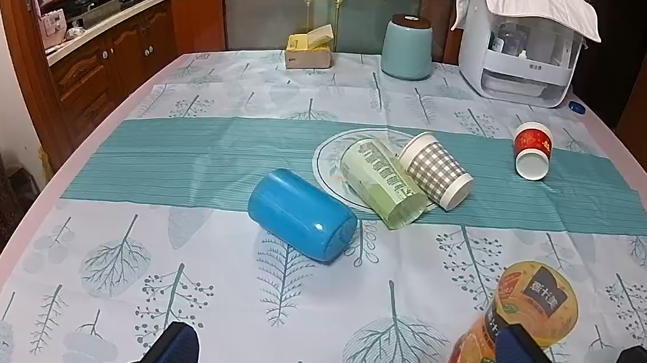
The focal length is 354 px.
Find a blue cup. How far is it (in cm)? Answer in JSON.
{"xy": [303, 214], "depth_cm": 43.3}
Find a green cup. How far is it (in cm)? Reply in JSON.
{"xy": [383, 183], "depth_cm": 48.8}
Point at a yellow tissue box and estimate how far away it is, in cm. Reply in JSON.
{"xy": [309, 51], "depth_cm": 90.1}
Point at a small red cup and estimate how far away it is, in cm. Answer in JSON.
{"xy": [531, 143], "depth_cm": 60.4}
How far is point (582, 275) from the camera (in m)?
0.468
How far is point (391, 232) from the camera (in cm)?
51.2
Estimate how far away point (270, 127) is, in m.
0.697
